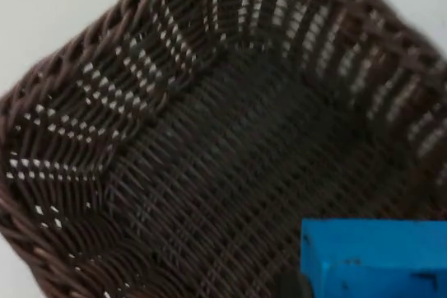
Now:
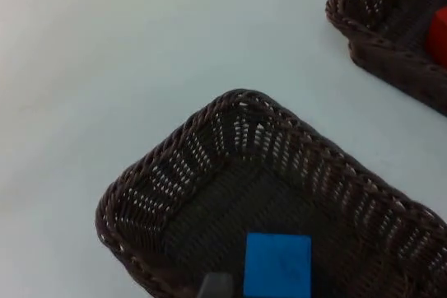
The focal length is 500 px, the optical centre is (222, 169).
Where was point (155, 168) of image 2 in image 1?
[88, 67]
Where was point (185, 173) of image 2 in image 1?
[147, 73]
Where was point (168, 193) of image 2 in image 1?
[116, 109]
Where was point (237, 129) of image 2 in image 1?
out of view
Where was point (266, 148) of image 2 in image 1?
[292, 33]
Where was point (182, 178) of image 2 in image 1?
[141, 82]
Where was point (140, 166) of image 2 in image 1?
[58, 64]
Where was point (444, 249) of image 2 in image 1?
out of view
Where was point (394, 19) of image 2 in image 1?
out of view
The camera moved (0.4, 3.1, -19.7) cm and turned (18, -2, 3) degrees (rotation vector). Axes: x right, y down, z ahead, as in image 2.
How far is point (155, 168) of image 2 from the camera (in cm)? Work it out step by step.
In image 1: (88, 67)
Lens distortion: small
Without the rotation = (88, 67) rotated by (-18, 2, -3) degrees = (107, 232)
Shift in y = 232 - 168 = 64 px
Pixels from centre = 232 - 169 = 63 px
Depth = (focal length * move down - pixels from centre * move ahead) / shift = (500 * 3.1 - 63 * (-19.7)) / 64 = (1550 - (-1241.1)) / 64 = 2791.1 / 64 = 43.6 cm
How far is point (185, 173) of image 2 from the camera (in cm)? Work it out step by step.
In image 1: (147, 73)
Lens distortion: small
Without the rotation = (147, 73) rotated by (-18, 2, -3) degrees = (165, 235)
Shift in y = 235 - 173 = 62 px
Pixels from centre = 235 - 169 = 66 px
Depth = (focal length * move down - pixels from centre * move ahead) / shift = (500 * 3.1 - 66 * (-19.7)) / 62 = (1550 - (-1300.2)) / 62 = 2850.2 / 62 = 46.0 cm
